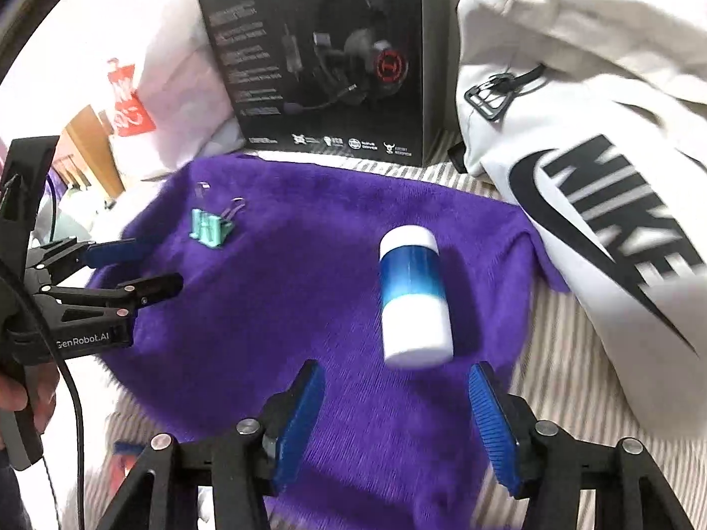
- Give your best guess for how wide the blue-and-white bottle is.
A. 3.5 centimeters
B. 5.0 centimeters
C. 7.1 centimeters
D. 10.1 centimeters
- A
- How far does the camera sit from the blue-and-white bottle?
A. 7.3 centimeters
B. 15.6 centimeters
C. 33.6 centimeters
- B
